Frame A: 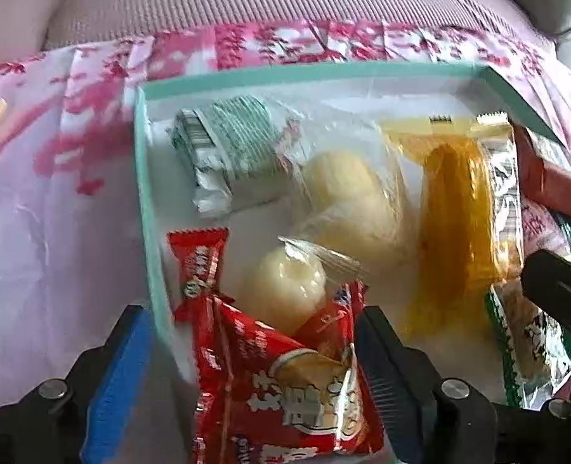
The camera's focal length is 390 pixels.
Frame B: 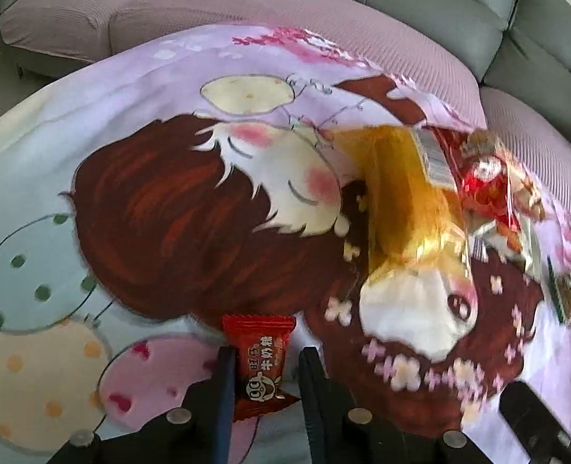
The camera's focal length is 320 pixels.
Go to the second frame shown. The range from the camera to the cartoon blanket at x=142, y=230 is 13.3 centimetres.
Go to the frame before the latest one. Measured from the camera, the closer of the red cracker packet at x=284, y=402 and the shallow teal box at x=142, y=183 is the red cracker packet.
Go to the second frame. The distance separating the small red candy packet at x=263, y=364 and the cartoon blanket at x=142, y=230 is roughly 7.9 centimetres.
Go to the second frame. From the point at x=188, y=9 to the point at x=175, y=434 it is 64.7 centimetres.
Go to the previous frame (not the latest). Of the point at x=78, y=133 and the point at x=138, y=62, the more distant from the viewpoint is the point at x=138, y=62.
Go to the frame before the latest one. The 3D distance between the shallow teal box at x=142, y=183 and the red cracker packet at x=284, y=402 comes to 12.2 centimetres.
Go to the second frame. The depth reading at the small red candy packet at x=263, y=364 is 10.7 centimetres.
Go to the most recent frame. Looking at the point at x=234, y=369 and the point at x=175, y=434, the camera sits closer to the point at x=175, y=434.
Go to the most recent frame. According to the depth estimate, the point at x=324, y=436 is 6.5 centimetres from the camera.
